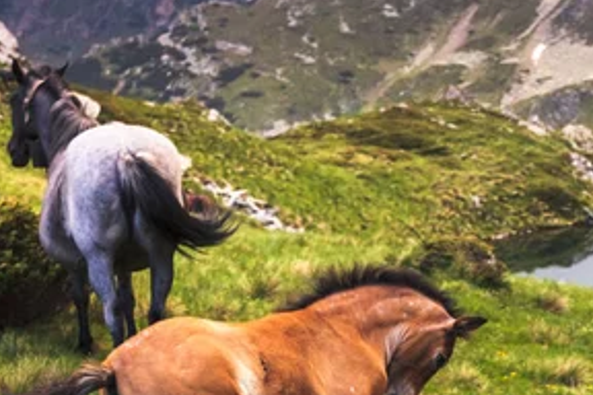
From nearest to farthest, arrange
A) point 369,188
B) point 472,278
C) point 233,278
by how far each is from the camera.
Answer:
1. point 233,278
2. point 472,278
3. point 369,188

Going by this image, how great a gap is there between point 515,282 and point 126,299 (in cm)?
1352

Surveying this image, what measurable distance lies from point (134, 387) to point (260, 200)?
138ft

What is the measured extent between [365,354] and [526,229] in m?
66.9

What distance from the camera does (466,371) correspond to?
565 inches

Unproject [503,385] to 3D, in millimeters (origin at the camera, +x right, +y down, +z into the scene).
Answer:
(3570, 3281, 14336)

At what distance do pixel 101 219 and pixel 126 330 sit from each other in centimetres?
200

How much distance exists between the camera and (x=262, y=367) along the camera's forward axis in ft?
20.6

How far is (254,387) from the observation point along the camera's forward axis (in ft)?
20.0

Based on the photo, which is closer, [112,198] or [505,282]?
[112,198]

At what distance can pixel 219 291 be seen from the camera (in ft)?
54.9

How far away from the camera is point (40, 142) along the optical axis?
47.5 feet

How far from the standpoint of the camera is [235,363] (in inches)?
240

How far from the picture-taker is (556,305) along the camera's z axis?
67.4 ft

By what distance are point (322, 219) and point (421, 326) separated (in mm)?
45103

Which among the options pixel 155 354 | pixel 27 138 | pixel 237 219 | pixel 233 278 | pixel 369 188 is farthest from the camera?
pixel 369 188

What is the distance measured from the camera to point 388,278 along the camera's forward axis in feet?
25.7

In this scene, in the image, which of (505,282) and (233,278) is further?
(505,282)

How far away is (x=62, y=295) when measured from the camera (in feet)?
46.1

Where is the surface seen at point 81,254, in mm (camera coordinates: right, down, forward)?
(-3259, 855, 12115)

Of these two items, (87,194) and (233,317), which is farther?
(233,317)

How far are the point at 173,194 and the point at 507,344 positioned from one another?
30.0ft

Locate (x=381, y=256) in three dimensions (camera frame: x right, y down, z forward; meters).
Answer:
(2.38, 1.68, 23.29)
